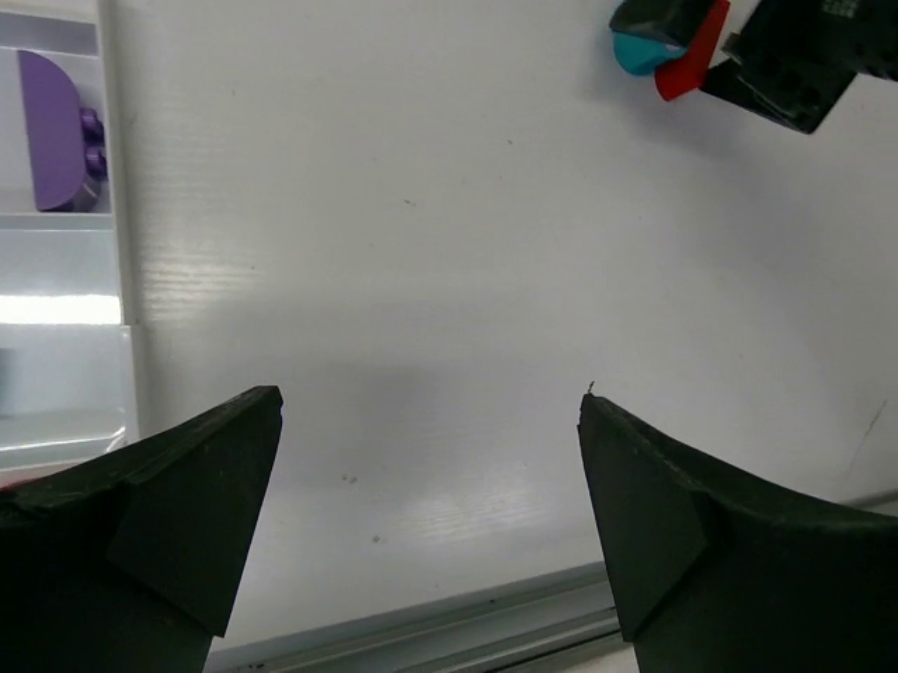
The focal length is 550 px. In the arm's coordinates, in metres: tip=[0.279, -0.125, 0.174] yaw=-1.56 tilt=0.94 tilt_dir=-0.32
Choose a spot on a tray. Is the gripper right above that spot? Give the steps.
Tray: pixel (63, 260)
Where the gripper would land: (318, 369)
Error right in the picture ≈ -0.116 m
Error up in the picture ≈ 0.052 m
Picture right, in the arm's axes = (cos(yaw), sin(yaw)) = (cos(-1.56), sin(-1.56)) = (0.011, -1.000)
Picture up, in the arm's axes = (-sin(yaw), cos(yaw)) = (1.000, 0.011)
Move = error right × picture right + error up × picture up = -0.116 × (0.011, -1.000) + 0.052 × (1.000, 0.011) = (0.051, 0.117) m
Target = tip + move = (0.279, -0.125) + (0.051, 0.117) = (0.330, -0.008) m
Length of the move = √(0.051² + 0.117²) = 0.128 m
Lined up (within 0.02 m)? 0.128 ≥ 0.02, so no
